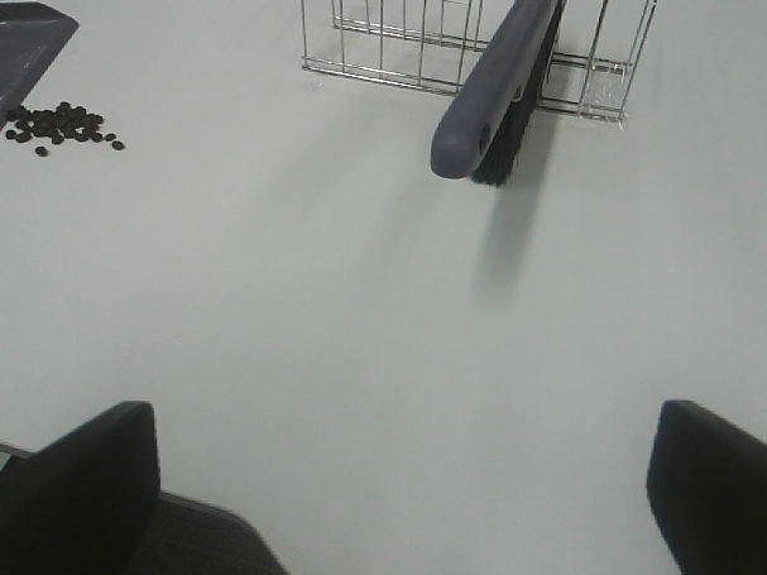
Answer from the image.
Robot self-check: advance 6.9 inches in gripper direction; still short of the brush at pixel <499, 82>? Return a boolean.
true

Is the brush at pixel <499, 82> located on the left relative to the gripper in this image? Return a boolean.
false

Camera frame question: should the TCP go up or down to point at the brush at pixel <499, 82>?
up

